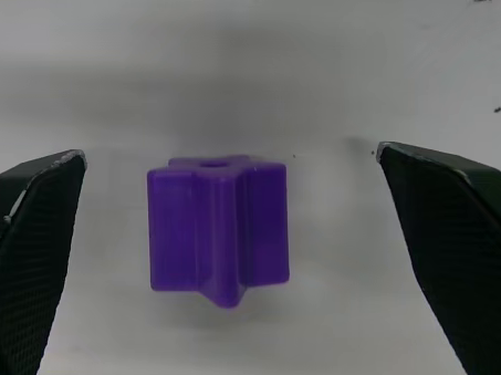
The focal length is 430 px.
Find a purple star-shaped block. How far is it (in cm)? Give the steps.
Location: (219, 220)
Edges: (148, 234), (286, 230)
Apparent span = √((286 - 148)² + (234 - 230)²) = 138 px
Actual span ≈ 3.1 cm
Depth = focal length × actual span / apparent span = 430 × 3.1 / 138 = 9.7 cm
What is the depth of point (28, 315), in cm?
6.9
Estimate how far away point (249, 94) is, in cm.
11.6
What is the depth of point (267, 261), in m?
0.096
